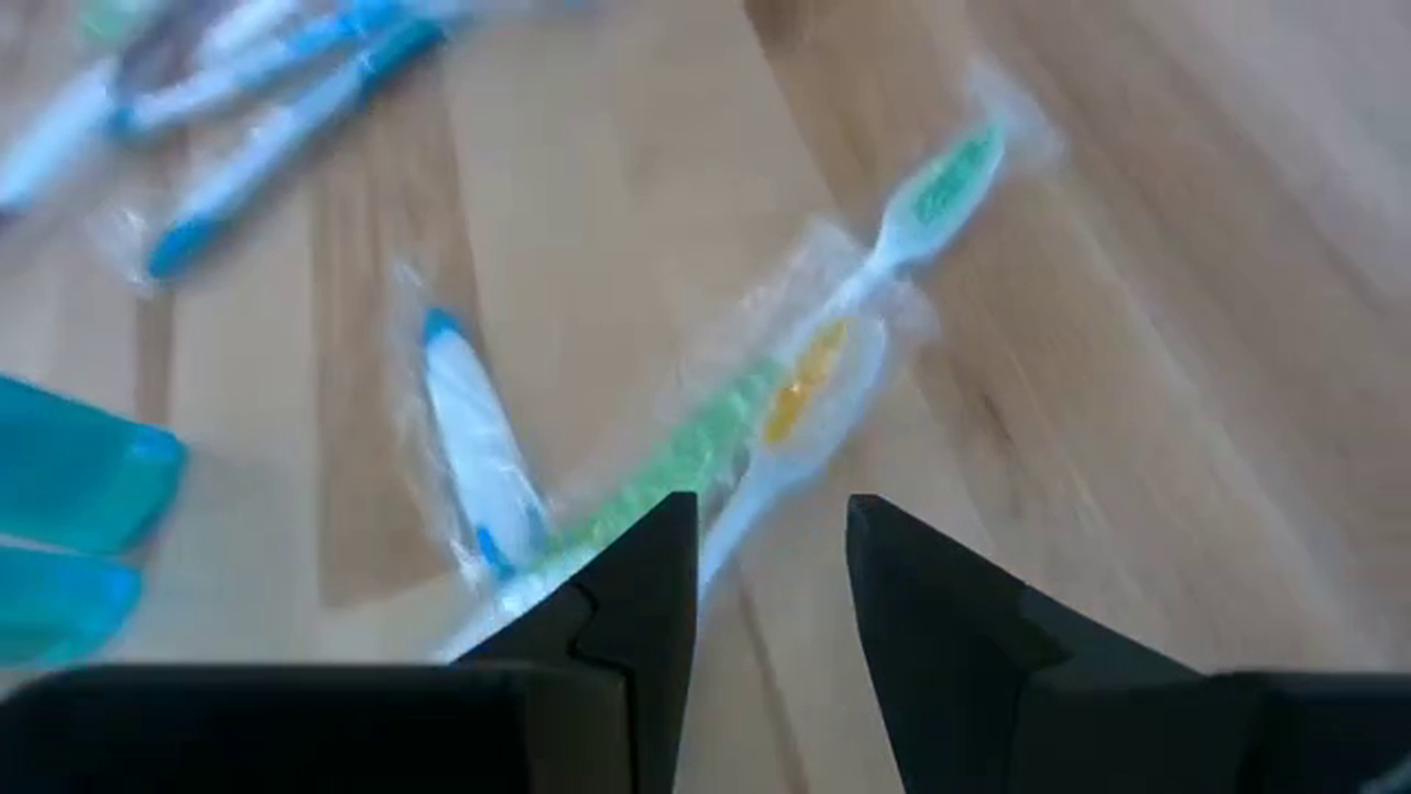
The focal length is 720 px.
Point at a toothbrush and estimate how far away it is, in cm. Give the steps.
Location: (501, 508)
Edges: (444, 455), (509, 428)
Apparent size = sqrt((509 - 444)^2 + (455 - 428)^2) = 70 px
Actual size ≈ 1.5 cm
Depth = focal length * actual size / apparent size = 720 * 1.5 / 70 = 15.4 cm
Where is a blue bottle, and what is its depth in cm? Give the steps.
Location: (91, 464)
Edges: (52, 542), (96, 410)
Apparent size = sqrt((96 - 52)^2 + (542 - 410)^2) = 139 px
Actual size ≈ 3.0 cm
Depth = focal length * actual size / apparent size = 720 * 3.0 / 139 = 15.5 cm
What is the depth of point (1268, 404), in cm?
12.1
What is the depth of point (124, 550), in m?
0.170
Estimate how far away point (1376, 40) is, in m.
0.142
